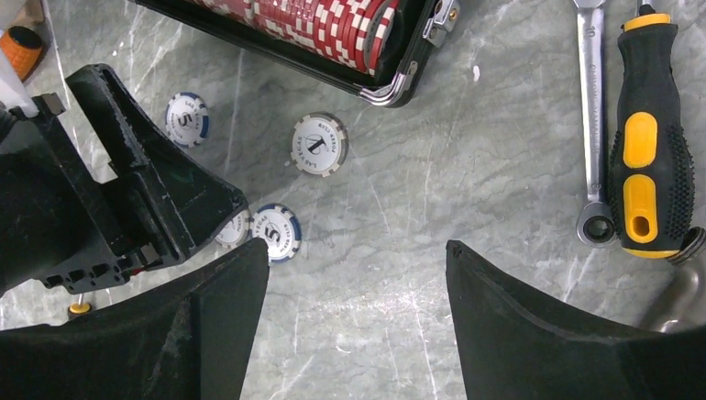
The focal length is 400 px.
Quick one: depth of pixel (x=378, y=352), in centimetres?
25.4 cm
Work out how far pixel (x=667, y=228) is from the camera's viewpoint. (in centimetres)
15.7 cm
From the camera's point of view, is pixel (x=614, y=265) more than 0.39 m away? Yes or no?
no
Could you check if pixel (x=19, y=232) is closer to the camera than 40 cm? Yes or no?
yes
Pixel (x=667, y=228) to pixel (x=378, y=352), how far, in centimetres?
17.2 cm
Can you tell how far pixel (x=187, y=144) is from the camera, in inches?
11.7 in
